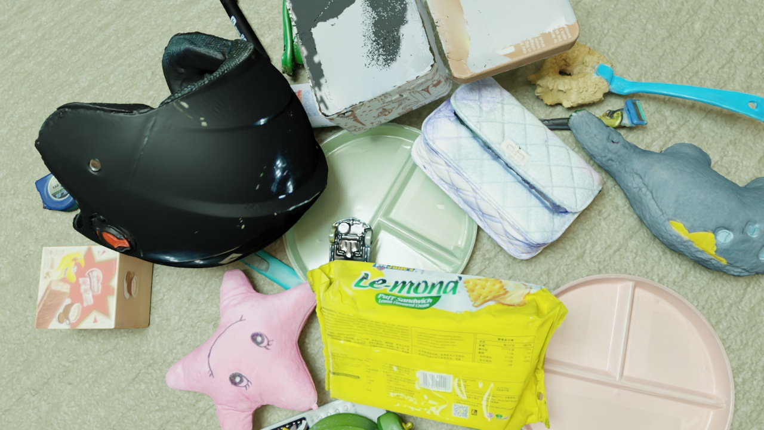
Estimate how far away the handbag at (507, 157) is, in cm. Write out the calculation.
Edges: (438, 107), (568, 227)
Physical span ≈ 19.5 cm
Span in the image = √((568 − 438)² + (227 − 107)²) = 177 px
Focal length ≈ 550 px
Distance from the camera = focal length × physical span / span in the image = 550 × 19.5 / 177 = 60.6 cm
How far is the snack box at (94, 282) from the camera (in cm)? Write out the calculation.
Edges: (38, 287), (151, 287)
Physical span ≈ 13.2 cm
Span in the image = 151 − 38 = 113 px
Distance from the camera = focal length × physical span / span in the image = 550 × 13.2 / 113 = 64.2 cm
